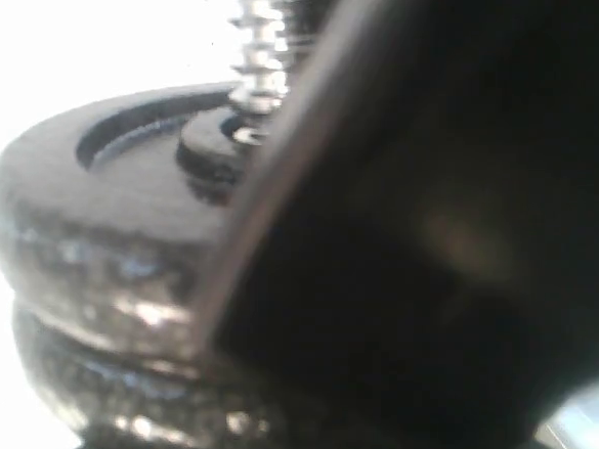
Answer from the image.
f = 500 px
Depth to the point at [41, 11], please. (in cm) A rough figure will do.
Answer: Looks like 22 centimetres.
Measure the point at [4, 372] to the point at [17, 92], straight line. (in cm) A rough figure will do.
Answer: Best guess: 12 centimetres.
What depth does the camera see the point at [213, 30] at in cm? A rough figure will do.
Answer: Maybe 22 centimetres.
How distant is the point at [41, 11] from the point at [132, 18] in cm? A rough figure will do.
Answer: Approximately 4 centimetres.
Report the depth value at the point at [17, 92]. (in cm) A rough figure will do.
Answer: Close to 22 centimetres.
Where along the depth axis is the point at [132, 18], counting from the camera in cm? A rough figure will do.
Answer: Somewhere near 22 centimetres.
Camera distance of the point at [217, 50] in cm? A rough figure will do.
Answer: Approximately 22 centimetres.
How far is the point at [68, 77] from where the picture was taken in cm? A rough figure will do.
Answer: 22 centimetres from the camera.
